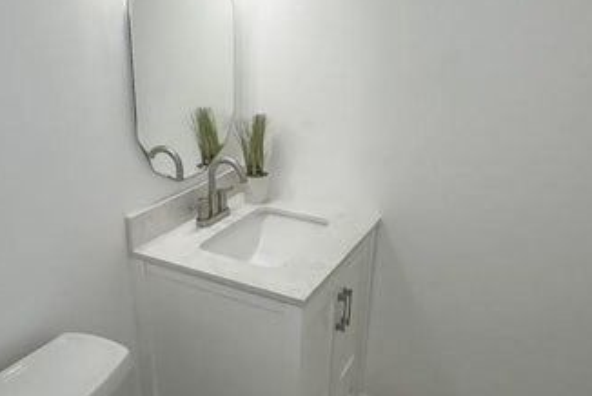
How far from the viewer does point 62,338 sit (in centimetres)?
122

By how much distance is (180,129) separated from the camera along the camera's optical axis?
1.59 metres

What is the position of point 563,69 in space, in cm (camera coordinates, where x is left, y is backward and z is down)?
(-77, -134, -37)

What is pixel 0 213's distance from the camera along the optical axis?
1111mm

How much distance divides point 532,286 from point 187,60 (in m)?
1.34

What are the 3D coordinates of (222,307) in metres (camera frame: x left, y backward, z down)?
(0.20, -1.37, 0.30)

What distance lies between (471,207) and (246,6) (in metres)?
1.08

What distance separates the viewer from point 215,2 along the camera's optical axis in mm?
1622

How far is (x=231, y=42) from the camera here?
5.67ft

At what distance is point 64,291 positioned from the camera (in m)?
1.30

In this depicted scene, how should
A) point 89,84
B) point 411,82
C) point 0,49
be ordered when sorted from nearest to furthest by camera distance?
point 0,49 < point 89,84 < point 411,82

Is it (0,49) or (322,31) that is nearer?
(0,49)

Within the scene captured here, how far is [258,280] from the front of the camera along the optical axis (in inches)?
51.4

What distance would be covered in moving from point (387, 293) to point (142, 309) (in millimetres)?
867

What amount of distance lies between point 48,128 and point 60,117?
0.05 metres

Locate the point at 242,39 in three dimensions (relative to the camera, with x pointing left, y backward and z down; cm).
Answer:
(20, -178, -60)

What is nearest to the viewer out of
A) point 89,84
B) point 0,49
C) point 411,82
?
point 0,49

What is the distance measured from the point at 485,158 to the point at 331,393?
0.93 m

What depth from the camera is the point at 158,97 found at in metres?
1.48

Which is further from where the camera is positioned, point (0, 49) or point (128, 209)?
point (128, 209)

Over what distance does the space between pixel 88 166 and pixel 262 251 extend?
0.73 meters

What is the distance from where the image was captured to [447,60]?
1477 millimetres

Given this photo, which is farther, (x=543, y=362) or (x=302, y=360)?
(x=543, y=362)
